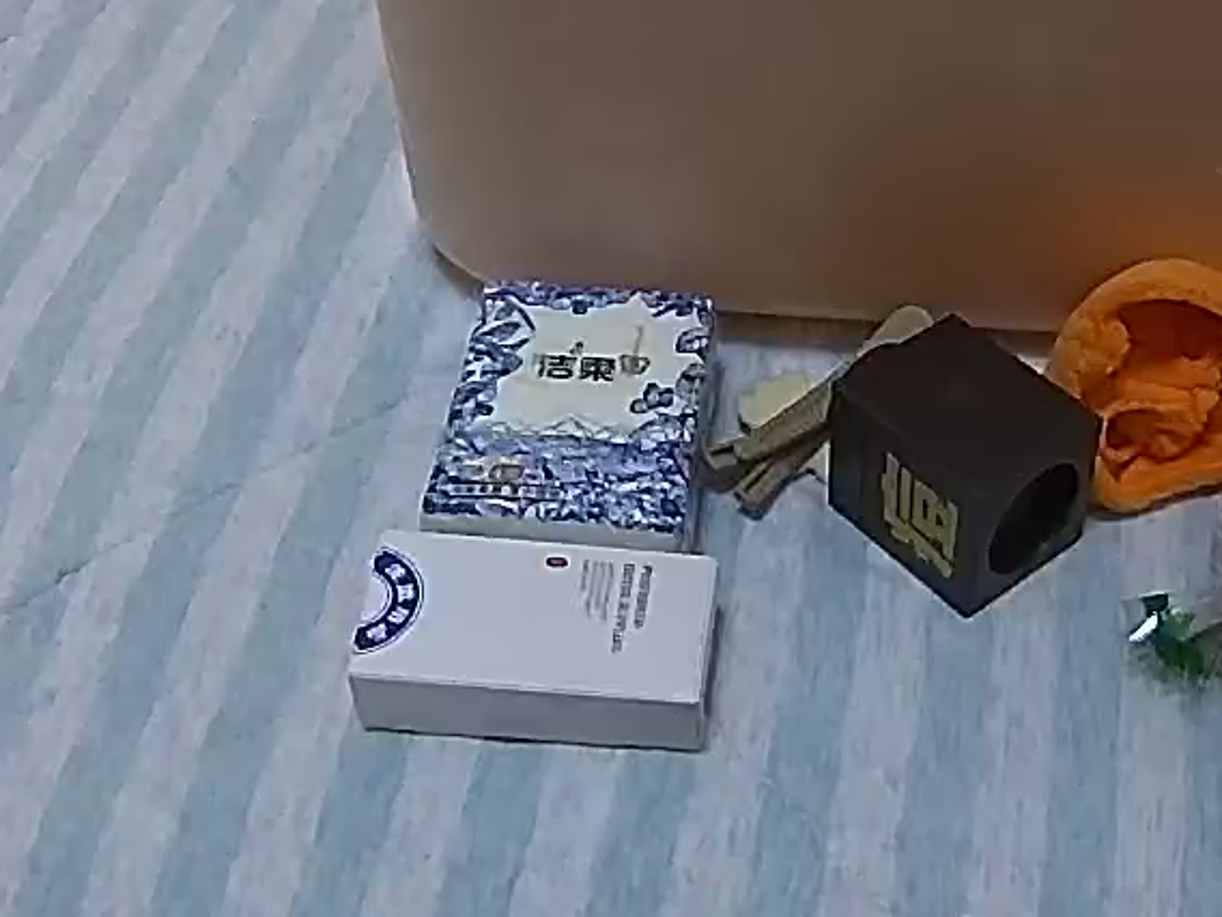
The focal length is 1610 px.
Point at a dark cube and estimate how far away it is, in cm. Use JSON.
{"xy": [958, 466], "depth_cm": 27.5}
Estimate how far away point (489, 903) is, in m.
0.26
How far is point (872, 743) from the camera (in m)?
0.27
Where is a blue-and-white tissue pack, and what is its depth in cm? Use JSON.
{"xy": [569, 412], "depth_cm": 29.2}
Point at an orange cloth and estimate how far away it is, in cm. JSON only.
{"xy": [1175, 388], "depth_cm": 30.2}
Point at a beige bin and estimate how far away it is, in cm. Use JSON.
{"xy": [1074, 69], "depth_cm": 26.6}
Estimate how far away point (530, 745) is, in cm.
27.3
